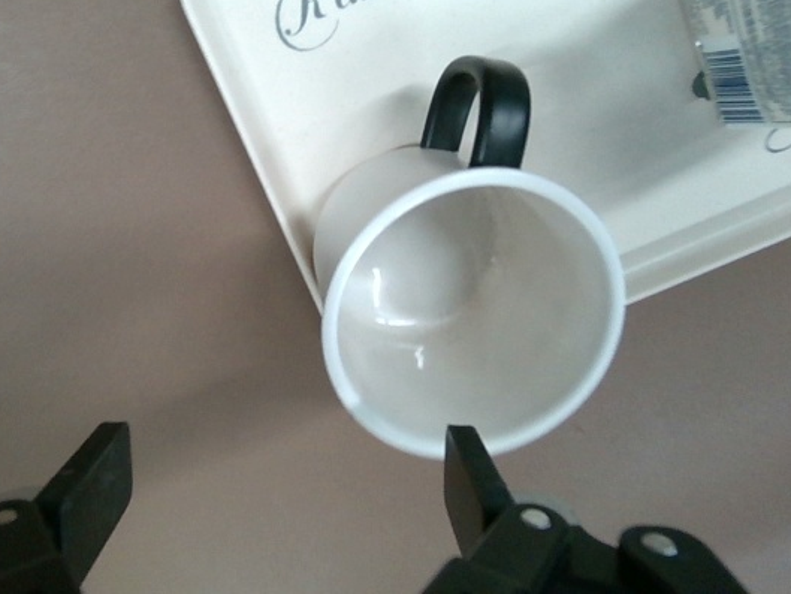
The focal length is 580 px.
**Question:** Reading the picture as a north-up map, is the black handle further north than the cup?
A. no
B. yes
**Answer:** B

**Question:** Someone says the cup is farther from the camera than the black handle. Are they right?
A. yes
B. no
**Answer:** A

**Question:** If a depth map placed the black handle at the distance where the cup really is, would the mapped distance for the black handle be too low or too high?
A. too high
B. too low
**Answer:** A

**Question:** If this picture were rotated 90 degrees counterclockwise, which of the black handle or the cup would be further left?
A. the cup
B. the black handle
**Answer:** B

